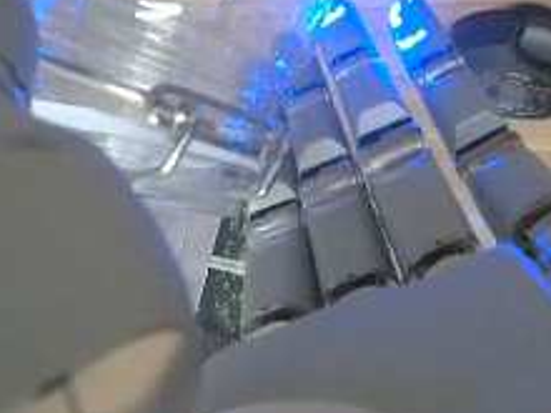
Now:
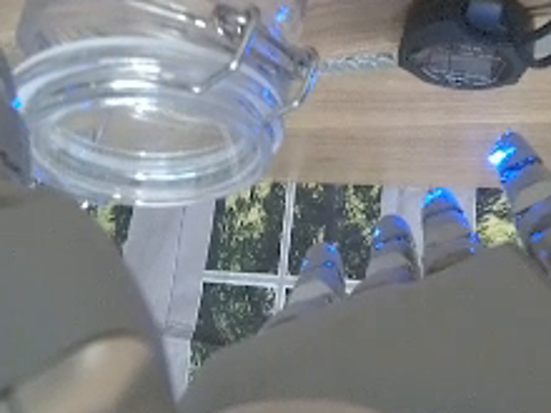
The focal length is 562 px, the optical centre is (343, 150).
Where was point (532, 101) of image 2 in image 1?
out of view
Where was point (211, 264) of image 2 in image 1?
[218, 250]
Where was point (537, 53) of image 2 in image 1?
out of view
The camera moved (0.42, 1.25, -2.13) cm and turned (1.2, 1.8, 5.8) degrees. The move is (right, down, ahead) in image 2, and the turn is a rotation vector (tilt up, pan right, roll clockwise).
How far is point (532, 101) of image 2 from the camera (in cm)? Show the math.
Same point in image 1: out of view, so can't triangulate
Estimated depth ≈ 32.8 cm
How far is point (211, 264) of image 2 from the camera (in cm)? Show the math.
Same point in image 1: (218, 250)
Lens distortion: small, but non-square pixels can throw off triangulation
Estimated depth ≈ 67.2 cm
